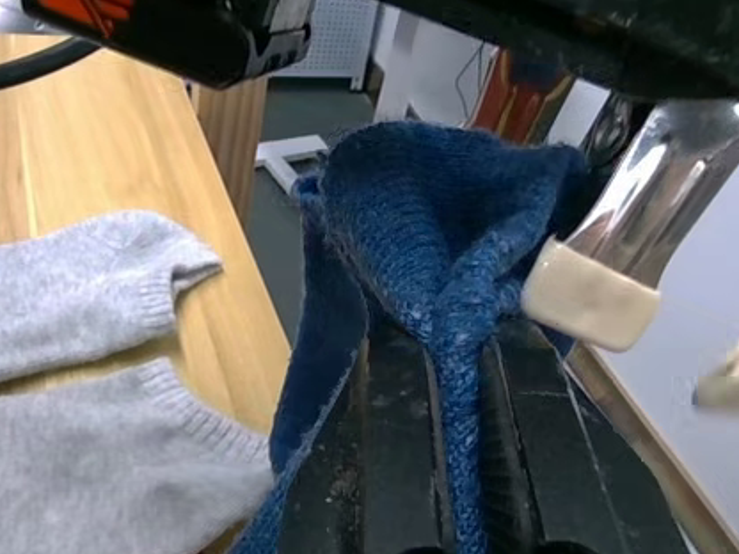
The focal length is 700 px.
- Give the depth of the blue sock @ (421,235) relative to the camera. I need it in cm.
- 9.7 centimetres
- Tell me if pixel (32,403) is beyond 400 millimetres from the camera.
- Nope
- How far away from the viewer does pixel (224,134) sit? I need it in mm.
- 460 millimetres
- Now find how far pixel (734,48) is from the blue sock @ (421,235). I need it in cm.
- 4.5 centimetres
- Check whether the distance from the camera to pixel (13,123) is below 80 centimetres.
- Yep
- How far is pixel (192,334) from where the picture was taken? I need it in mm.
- 307 millimetres
